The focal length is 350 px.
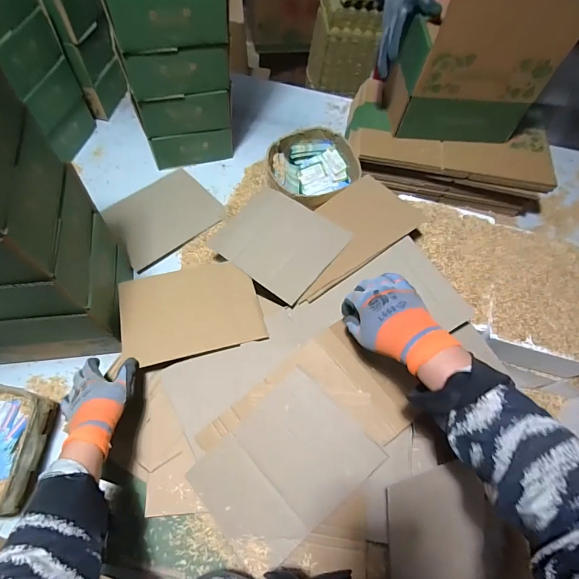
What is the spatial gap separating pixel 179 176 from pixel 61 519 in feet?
2.276

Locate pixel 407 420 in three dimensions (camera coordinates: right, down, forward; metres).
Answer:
(0.166, 0.187, 0.488)

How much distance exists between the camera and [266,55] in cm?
194.8

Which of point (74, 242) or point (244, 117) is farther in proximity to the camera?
point (244, 117)

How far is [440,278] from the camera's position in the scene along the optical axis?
564 mm

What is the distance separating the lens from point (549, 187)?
0.808m

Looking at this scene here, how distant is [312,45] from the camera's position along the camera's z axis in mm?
1862

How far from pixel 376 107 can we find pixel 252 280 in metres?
0.546

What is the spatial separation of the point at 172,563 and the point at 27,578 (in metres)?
0.238

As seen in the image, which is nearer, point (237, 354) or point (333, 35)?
point (237, 354)

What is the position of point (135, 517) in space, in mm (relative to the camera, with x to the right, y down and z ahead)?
(-228, 338, 479)

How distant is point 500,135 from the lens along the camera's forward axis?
82.2 cm

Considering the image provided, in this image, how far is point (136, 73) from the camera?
689 mm

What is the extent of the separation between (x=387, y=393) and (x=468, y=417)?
0.509 feet

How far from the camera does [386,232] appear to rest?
0.650 metres

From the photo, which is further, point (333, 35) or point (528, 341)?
point (333, 35)

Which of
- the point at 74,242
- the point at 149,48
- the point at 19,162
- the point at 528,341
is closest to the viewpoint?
the point at 19,162

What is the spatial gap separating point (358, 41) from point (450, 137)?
107.5cm

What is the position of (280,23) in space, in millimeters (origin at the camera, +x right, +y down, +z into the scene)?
(-48, -1231, 1792)

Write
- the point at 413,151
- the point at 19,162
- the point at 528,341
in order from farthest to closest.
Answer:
the point at 413,151 → the point at 528,341 → the point at 19,162

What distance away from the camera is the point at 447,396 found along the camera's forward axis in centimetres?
36.6

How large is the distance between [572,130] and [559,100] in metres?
0.210

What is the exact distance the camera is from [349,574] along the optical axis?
43.0cm
